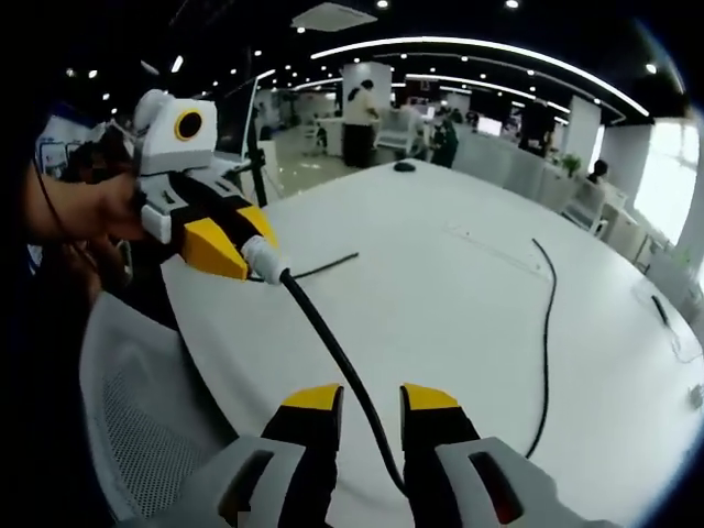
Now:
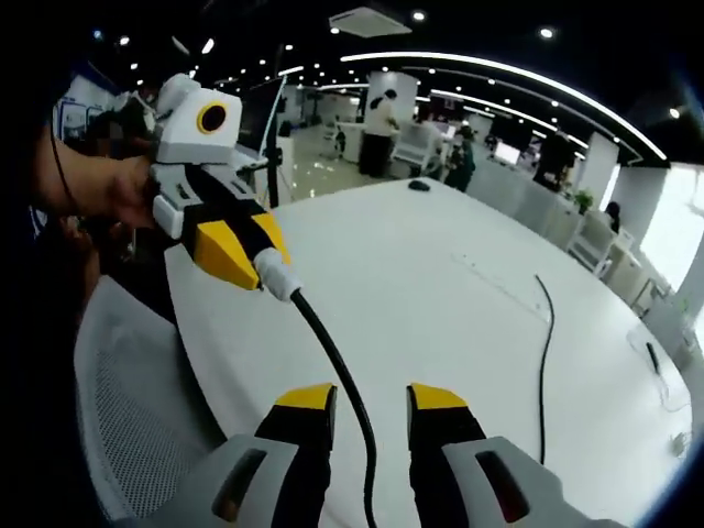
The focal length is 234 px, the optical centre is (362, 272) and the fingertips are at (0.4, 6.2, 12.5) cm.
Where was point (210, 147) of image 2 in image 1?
[190, 153]
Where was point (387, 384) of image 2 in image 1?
[387, 366]
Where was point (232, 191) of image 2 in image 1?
[216, 190]
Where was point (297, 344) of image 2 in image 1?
[297, 333]
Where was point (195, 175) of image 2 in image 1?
[178, 181]
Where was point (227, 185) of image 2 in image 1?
[210, 185]
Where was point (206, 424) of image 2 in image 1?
[216, 422]
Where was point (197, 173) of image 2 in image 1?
[181, 179]
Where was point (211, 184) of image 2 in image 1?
[195, 186]
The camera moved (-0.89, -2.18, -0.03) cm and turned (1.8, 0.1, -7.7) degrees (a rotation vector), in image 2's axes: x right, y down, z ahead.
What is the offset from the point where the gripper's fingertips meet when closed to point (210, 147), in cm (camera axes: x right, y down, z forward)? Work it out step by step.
Same point in image 1: (190, 153)
Lens distortion: too large to triangulate
Depth by eye: about 13.7 cm
Right of the camera: about -12.1 cm
Down from the camera: about -10.0 cm
From the fingertips = (right, down, depth) - fingertips = (-12.1, -10.0, 13.7) - (0.4, 6.2, 12.5) = (-12.5, -16.2, 1.2) cm
Between the fingers? no
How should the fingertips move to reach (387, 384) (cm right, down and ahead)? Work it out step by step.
Same point in image 1: (387, 366)
Lens distortion: too large to triangulate
Depth by eye: about 28.4 cm
Right of the camera: about 3.3 cm
Down from the camera: about 14.8 cm
From the fingertips = (right, down, depth) - fingertips = (3.3, 14.8, 28.4) - (0.4, 6.2, 12.5) = (2.9, 8.6, 15.9) cm
Between the fingers? no
